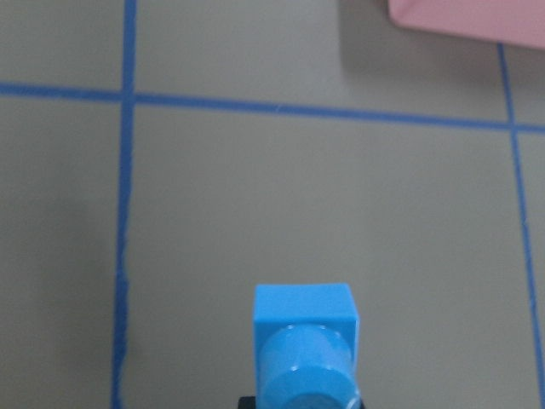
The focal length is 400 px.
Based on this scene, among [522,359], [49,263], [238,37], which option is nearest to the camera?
[49,263]

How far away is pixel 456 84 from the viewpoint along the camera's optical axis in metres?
0.424

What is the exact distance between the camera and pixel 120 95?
0.322m

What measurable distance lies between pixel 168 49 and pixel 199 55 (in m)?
0.027

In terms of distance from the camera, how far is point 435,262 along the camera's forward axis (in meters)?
0.383

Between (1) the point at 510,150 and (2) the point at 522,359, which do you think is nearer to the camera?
(2) the point at 522,359

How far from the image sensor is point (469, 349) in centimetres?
38.0

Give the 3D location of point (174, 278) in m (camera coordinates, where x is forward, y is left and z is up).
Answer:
(0.312, 0.078, -0.056)

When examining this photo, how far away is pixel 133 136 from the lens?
32.0 cm

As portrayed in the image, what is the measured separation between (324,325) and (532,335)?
36.9 centimetres

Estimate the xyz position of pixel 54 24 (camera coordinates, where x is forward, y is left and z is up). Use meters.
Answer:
(0.316, 0.175, 0.146)

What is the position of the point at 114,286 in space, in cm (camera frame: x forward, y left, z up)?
(29.9, 11.9, -6.0)

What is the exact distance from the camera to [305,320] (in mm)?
144

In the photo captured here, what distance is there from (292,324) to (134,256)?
0.198 meters

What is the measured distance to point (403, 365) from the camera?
1.173ft

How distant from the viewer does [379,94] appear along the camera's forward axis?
39.4 centimetres

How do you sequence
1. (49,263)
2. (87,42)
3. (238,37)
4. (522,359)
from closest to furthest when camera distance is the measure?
(49,263)
(87,42)
(238,37)
(522,359)

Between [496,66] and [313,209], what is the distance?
0.282 m

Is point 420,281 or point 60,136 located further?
point 420,281

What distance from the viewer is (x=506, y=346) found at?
0.392m

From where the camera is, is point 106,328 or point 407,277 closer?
point 106,328

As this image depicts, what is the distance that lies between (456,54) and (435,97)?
0.199 feet

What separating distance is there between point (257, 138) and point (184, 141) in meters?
0.064
